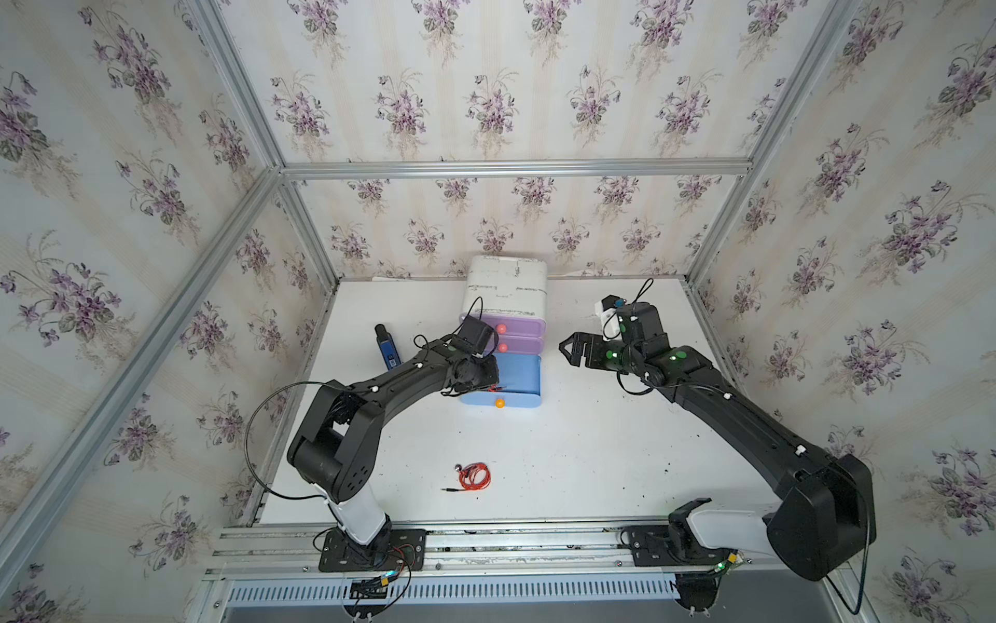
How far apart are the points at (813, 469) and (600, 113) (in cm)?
81.3
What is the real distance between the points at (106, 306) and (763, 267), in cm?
133.8
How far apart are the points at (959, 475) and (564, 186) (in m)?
0.917
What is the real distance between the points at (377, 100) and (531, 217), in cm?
49.3
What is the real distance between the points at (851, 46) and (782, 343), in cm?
61.2
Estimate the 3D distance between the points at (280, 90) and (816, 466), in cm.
114.3
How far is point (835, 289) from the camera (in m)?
0.776
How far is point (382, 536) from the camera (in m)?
0.654
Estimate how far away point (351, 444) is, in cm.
46.1
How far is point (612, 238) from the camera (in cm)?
116.8
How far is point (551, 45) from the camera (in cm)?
79.7
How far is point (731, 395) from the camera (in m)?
0.515
